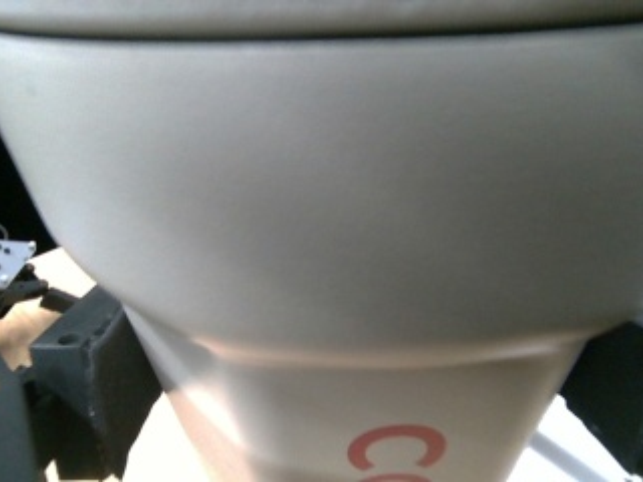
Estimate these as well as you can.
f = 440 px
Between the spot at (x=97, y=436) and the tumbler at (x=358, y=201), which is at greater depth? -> the spot at (x=97, y=436)
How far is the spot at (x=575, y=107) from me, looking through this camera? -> approximately 3.8 cm
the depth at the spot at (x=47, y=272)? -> approximately 49.9 cm
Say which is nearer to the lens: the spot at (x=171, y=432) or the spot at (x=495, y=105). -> the spot at (x=495, y=105)
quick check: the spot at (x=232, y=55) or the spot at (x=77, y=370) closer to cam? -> the spot at (x=232, y=55)
